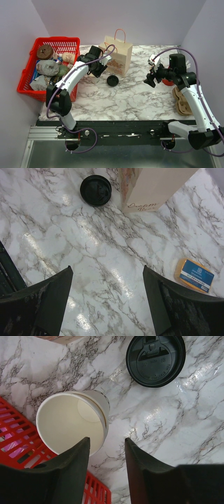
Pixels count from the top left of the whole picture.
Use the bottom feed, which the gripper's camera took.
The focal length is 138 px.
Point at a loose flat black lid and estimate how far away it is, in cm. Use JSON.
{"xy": [156, 360], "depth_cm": 23.0}
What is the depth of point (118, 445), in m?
0.314
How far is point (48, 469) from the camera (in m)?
0.063
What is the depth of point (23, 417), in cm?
30.2
